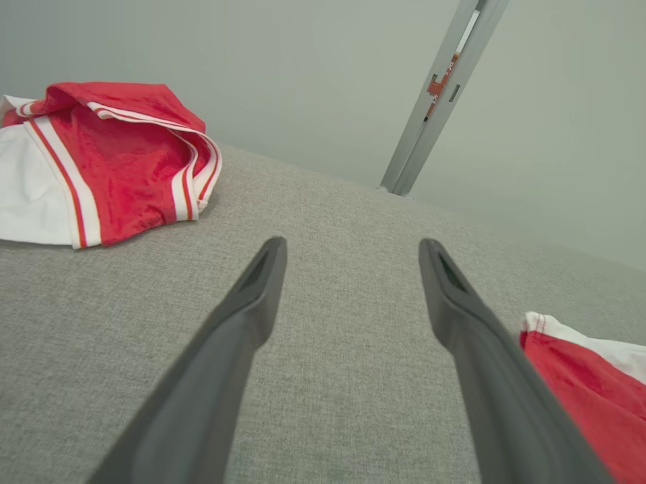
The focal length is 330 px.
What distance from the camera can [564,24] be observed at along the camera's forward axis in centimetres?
54.7

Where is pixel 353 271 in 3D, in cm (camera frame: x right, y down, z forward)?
(2.7, 2.5, 28.2)

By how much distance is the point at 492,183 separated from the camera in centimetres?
74.4

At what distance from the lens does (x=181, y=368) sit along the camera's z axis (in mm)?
64

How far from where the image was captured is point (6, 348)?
0.170 meters

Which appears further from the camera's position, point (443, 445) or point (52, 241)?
point (52, 241)

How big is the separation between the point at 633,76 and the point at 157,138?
859mm

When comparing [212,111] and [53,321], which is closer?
[53,321]

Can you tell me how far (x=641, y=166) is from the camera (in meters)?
0.698

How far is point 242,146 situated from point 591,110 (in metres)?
0.742

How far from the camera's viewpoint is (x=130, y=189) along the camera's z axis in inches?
10.22

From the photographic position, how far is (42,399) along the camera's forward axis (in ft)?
0.521

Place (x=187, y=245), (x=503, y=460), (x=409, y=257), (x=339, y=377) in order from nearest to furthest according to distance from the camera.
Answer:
(x=503, y=460) → (x=339, y=377) → (x=187, y=245) → (x=409, y=257)

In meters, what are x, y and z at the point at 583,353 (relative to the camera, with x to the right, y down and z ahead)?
(0.205, 0.089, 0.245)

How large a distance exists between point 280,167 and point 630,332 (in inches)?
17.53

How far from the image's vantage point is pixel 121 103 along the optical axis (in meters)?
0.265

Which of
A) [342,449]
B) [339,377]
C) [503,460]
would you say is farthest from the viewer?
[339,377]

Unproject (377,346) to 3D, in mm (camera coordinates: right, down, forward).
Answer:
(38, 73, 230)

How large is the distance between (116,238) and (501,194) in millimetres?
787

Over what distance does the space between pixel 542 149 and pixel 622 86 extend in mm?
186

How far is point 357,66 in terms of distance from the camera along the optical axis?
1.999 ft

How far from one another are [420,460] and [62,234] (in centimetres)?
26.5
